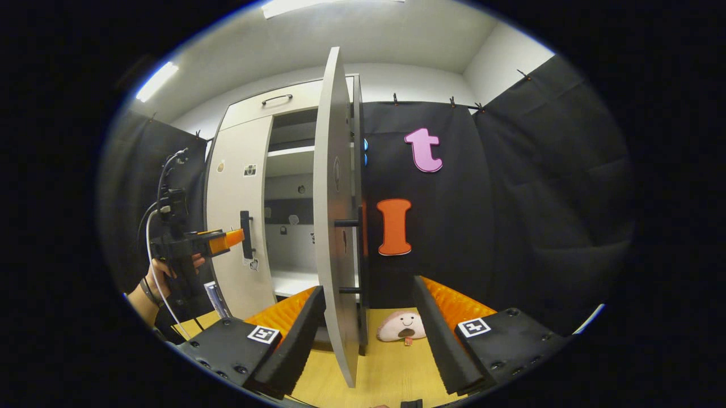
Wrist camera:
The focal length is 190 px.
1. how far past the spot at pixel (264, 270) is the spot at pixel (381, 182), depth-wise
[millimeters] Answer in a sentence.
The gap is 249 mm.
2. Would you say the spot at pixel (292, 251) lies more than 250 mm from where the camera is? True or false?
True.
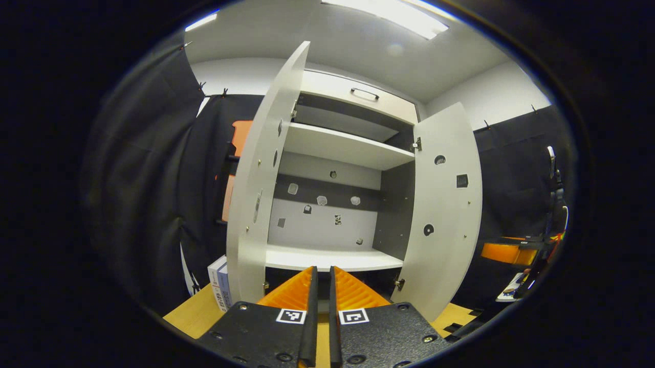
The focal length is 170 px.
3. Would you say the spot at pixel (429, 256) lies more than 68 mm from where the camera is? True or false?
True.
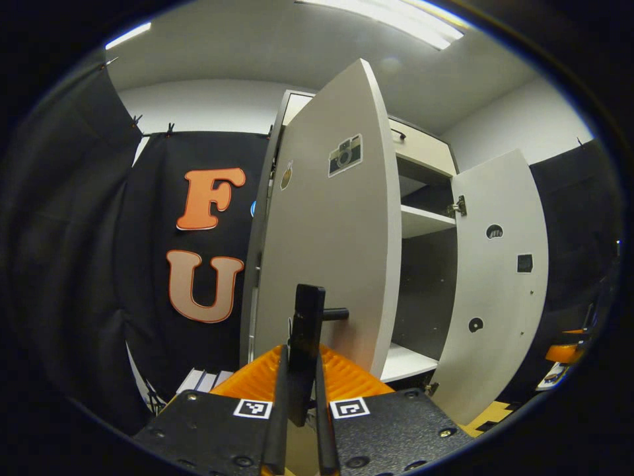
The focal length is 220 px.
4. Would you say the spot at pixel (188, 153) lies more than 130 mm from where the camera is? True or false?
True.
